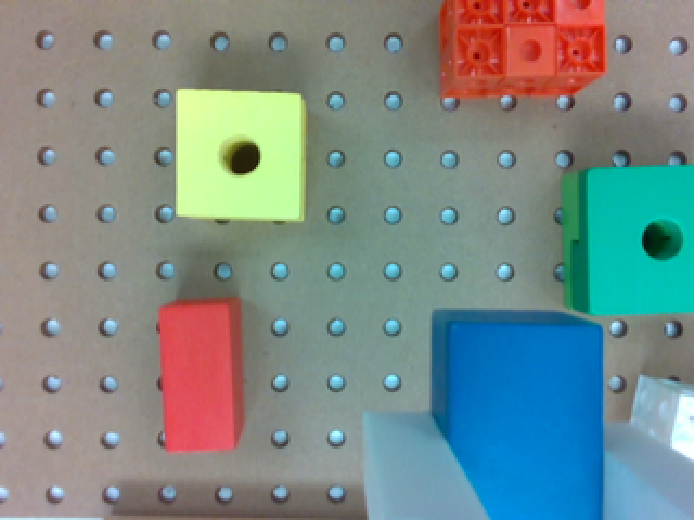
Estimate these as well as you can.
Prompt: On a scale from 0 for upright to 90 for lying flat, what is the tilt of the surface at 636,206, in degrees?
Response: 89 degrees

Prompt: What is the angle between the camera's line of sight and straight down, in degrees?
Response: 2 degrees

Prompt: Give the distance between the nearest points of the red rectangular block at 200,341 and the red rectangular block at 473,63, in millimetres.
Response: 123 mm

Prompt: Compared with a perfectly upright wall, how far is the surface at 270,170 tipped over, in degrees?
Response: 89 degrees

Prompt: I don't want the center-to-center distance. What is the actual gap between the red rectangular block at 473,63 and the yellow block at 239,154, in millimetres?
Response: 58 mm

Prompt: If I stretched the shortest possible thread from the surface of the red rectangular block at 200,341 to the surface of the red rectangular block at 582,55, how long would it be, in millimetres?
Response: 157 mm

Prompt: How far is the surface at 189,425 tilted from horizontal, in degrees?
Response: 3 degrees

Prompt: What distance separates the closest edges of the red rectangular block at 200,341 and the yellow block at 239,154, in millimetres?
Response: 33 mm

